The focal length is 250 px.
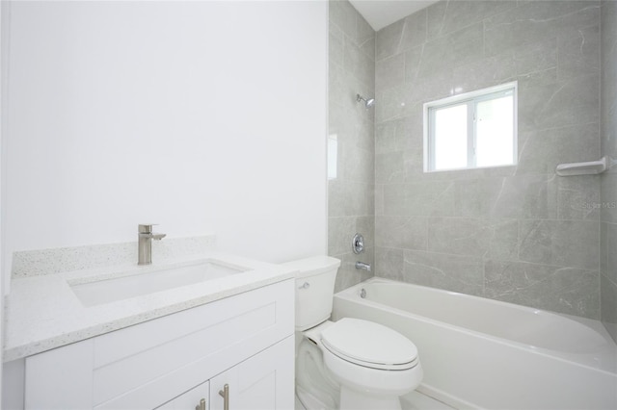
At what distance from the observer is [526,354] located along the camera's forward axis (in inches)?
47.1

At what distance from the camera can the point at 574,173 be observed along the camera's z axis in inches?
60.5

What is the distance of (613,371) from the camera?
1.04 meters

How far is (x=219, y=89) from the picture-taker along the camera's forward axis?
1.23 metres

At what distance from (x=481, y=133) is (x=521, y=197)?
0.62 meters

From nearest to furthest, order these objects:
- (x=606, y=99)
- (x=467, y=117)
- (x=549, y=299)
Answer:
(x=606, y=99)
(x=549, y=299)
(x=467, y=117)

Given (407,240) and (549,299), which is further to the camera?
(407,240)

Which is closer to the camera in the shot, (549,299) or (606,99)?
(606,99)

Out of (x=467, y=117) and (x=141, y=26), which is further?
(x=467, y=117)

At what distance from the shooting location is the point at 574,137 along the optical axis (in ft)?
5.17

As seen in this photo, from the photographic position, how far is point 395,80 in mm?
2305

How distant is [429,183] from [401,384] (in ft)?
5.06

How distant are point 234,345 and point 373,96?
238 centimetres

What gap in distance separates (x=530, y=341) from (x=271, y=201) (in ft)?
6.09

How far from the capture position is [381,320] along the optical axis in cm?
165

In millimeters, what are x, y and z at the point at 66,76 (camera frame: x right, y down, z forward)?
(-787, -418, 827)

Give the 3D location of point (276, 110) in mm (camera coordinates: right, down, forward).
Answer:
(-191, -563, 1509)

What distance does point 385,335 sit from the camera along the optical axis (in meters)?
1.28

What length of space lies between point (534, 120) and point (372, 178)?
1.18m

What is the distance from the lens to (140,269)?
0.88 m

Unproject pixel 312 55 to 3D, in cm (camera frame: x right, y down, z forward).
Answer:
(3, -104, 177)

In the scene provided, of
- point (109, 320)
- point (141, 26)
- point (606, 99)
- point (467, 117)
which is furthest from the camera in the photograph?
point (467, 117)

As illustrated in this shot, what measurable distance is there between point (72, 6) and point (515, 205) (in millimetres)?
2481
